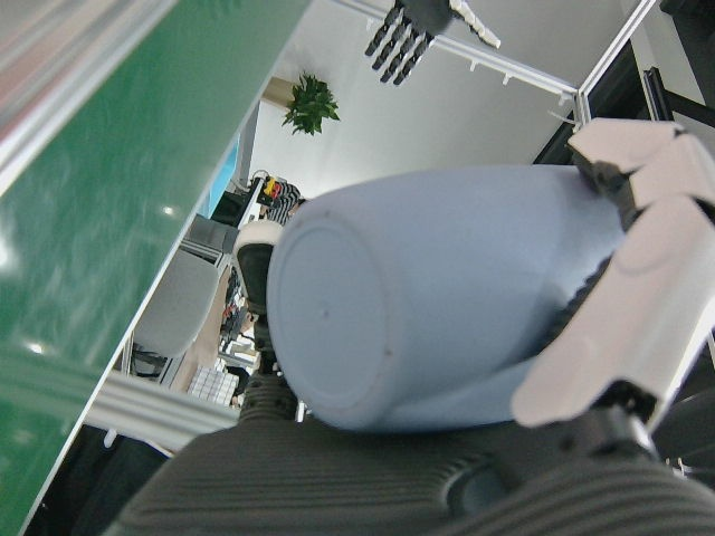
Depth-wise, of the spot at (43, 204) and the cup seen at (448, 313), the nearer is the cup seen at (448, 313).
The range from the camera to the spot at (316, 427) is 10.2 centimeters.
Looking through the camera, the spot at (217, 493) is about 8.2 centimeters away.
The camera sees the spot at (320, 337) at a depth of 11.0 centimeters.
